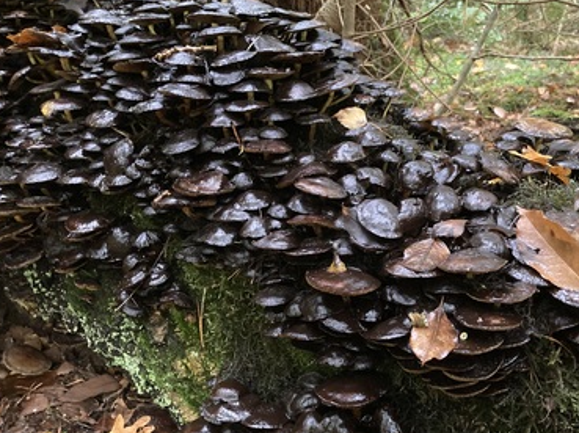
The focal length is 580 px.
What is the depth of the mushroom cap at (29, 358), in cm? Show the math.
Endpoints: (1, 362), (51, 362)
Physical size ≈ 8.8 cm
Size in pixels = 51 - 1 = 50 px
Depth = focal length · physical size / size in pixels = 580 · 8.8 / 50 = 102.1 cm
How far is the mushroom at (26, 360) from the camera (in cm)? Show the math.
Endpoints: (1, 356), (51, 365)
Physical size ≈ 8.8 cm
Size in pixels = √((51 - 1)² + (365 - 356)²) = 51 px
Depth = focal length · physical size / size in pixels = 580 · 8.8 / 51 = 100.1 cm
